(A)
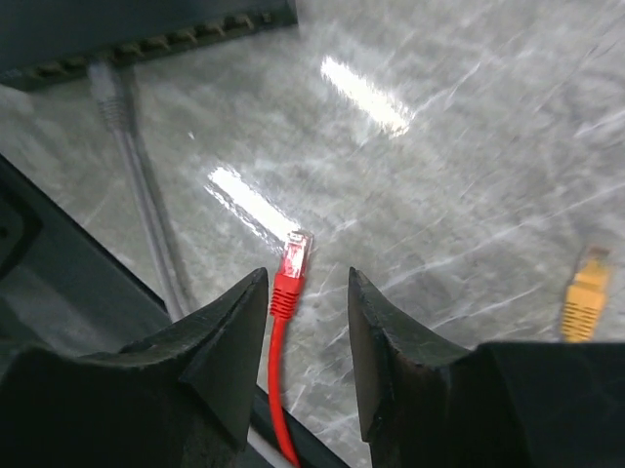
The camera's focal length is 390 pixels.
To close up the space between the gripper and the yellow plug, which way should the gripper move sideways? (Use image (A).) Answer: Right.
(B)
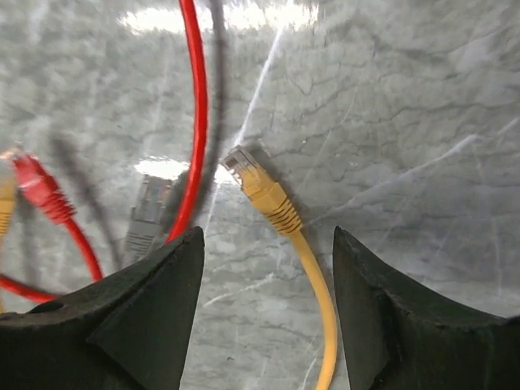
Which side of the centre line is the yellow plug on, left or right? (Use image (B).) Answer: Left.
